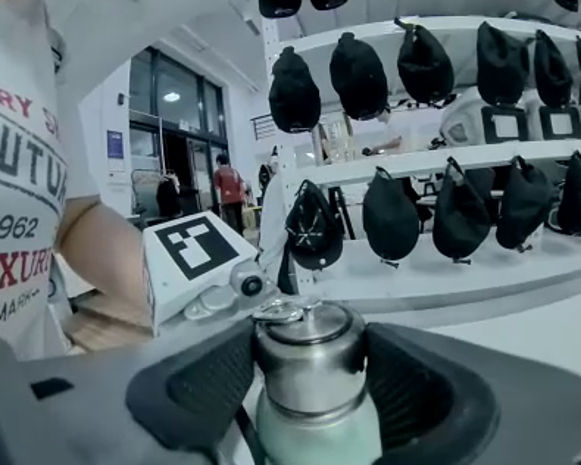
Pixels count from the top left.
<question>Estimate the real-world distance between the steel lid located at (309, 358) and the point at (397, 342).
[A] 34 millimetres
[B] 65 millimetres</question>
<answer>A</answer>
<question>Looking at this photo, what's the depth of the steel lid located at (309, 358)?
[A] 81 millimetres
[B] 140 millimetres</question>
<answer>A</answer>
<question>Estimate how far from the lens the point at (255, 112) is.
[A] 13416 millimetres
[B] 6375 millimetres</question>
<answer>B</answer>
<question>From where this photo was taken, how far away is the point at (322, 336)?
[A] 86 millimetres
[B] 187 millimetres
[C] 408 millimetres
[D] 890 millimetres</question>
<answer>A</answer>
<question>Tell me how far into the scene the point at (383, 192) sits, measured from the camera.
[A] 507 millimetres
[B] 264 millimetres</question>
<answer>A</answer>
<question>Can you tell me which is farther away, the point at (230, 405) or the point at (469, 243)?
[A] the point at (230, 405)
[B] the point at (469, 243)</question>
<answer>B</answer>
